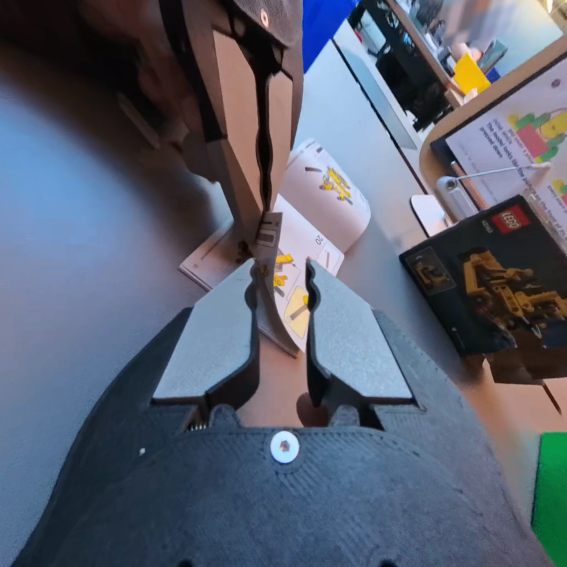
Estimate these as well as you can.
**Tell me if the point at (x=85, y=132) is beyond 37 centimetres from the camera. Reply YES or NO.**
NO

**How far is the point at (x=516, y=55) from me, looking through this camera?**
366.0 centimetres, roughly.

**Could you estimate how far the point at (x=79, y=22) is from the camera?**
It's about 14.0 centimetres away.

